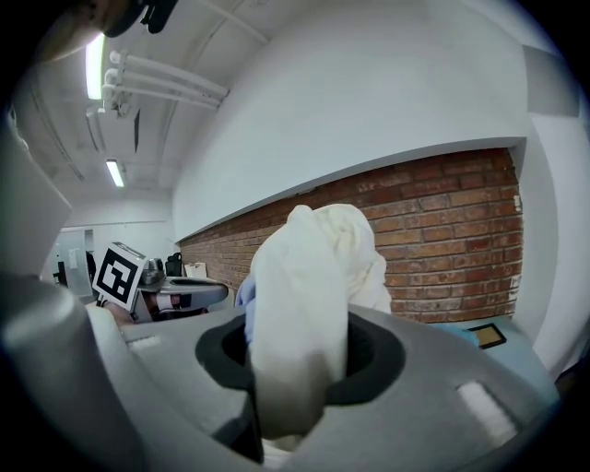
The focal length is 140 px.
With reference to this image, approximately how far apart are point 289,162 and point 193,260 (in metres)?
2.790

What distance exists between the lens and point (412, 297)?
448mm

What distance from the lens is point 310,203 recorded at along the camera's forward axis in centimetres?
71.6

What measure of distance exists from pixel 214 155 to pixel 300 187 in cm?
113.4

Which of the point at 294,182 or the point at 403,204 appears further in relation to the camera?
the point at 294,182

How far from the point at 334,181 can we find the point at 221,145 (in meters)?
1.111

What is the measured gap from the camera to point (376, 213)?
1.738ft

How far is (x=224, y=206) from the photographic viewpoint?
102.9cm

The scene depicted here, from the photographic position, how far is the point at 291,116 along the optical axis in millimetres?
581

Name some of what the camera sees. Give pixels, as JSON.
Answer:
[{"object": "cream garment", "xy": [313, 277]}]

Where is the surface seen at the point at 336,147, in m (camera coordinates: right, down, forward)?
(0.146, -0.317, 0.470)

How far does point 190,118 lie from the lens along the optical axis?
1.449 m

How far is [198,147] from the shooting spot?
5.033 ft

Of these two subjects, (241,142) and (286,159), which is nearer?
(286,159)

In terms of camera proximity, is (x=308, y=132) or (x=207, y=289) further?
(x=308, y=132)

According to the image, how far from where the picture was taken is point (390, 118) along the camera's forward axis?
0.339 m

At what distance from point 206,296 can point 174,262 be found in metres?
3.497

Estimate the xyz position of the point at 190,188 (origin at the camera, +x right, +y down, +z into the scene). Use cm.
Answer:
(-160.1, -65.5, 174.7)
